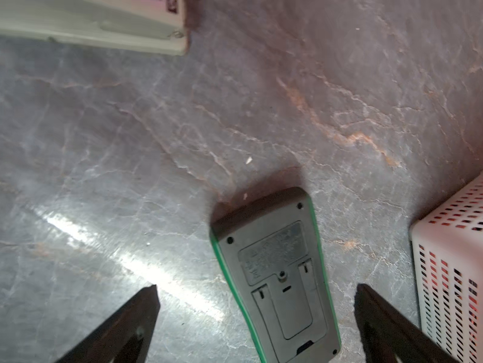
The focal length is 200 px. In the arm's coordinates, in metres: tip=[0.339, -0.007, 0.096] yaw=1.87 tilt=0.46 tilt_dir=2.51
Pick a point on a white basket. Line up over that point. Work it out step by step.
White basket: at (479, 241)
Spot straight below the gripper: (225, 239)
Gap right in the picture ≈ 0.235 m
Gap up in the picture ≈ -0.025 m
Picture right, in the arm's axes = (cos(yaw), sin(yaw)) = (cos(1.87), sin(1.87)) = (-0.295, 0.956)
Picture up, in the arm's axes = (-sin(yaw), cos(yaw)) = (-0.956, -0.295)
Move = gap right * picture right + gap up * picture up = 0.235 * (-0.295, 0.956) + (-0.025) * (-0.956, -0.295) = (-0.045, 0.232) m
New position = tip + move = (0.339, -0.007) + (-0.045, 0.232) = (0.294, 0.225) m
Length of the move = sqrt((-0.045)^2 + 0.232^2) = 0.236 m
Lined up before moving (within 0.02 m)? 0.236 >= 0.02, so no
